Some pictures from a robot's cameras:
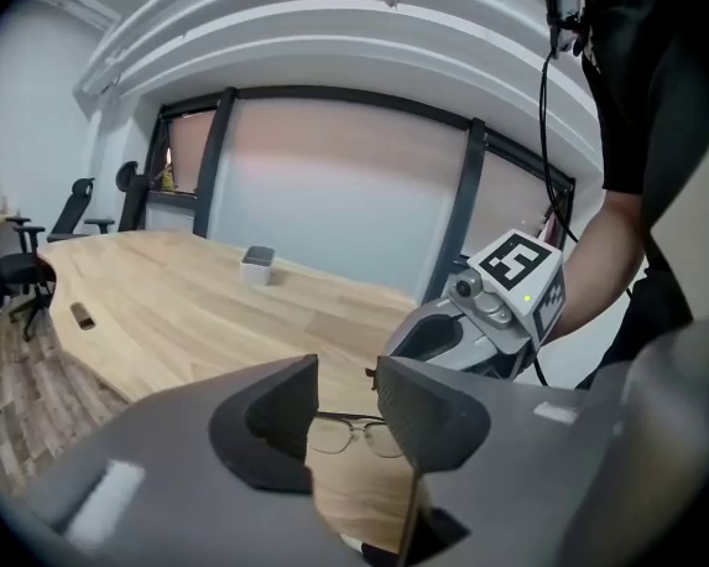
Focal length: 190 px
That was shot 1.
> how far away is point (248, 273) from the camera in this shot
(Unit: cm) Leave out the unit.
48.7
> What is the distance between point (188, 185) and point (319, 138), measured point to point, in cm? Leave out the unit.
125.7
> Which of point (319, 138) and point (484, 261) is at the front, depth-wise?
point (484, 261)
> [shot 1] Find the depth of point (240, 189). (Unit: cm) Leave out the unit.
108.1
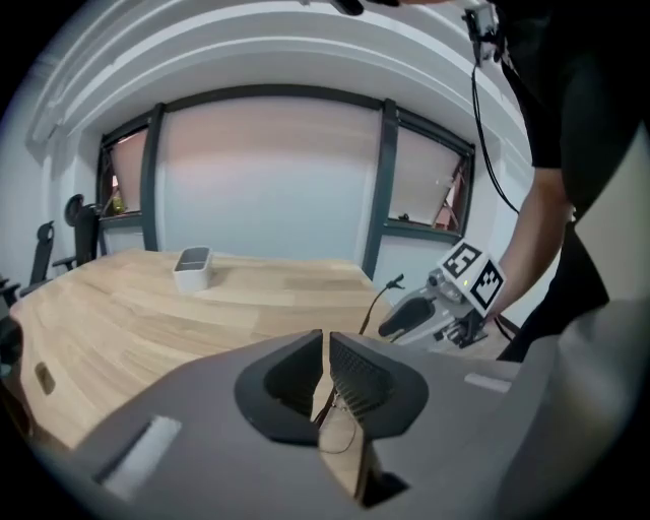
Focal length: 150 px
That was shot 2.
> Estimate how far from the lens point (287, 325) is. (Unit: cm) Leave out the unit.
28.4
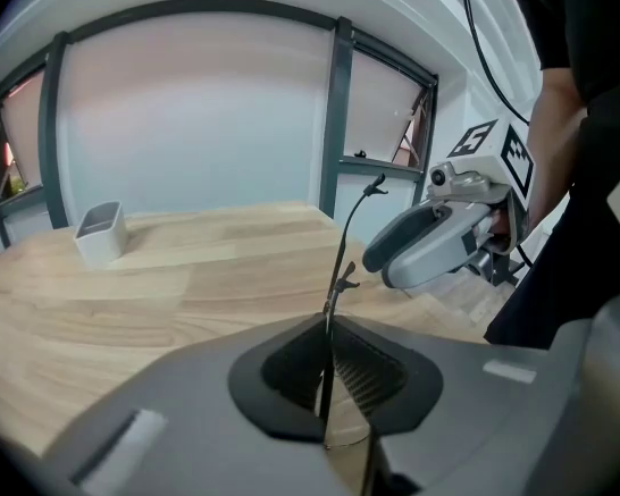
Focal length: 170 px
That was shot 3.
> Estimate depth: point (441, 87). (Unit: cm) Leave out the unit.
80.3
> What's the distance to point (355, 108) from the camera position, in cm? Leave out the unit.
94.3
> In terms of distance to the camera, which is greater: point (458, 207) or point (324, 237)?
point (324, 237)
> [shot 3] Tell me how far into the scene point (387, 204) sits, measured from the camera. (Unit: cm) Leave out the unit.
130.2
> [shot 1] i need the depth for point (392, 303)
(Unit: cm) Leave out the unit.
65.8
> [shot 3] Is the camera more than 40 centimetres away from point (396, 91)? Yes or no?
yes
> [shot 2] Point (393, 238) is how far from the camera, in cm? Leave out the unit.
109.4
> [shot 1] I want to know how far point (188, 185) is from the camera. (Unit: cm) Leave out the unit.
115.2
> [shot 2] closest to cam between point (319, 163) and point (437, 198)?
point (319, 163)
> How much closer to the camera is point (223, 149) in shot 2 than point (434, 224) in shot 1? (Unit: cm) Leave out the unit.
30.9
